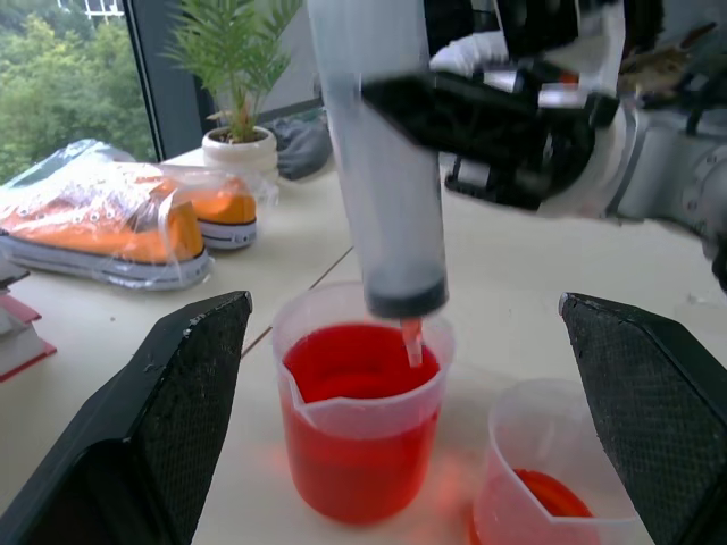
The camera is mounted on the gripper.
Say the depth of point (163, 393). roughly 2.5 inches
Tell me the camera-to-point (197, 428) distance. roughly 2.8 inches
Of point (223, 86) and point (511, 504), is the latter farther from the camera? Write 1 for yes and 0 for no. 0
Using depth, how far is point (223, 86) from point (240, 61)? roughly 1.4 inches
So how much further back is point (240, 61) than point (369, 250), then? roughly 11.6 inches
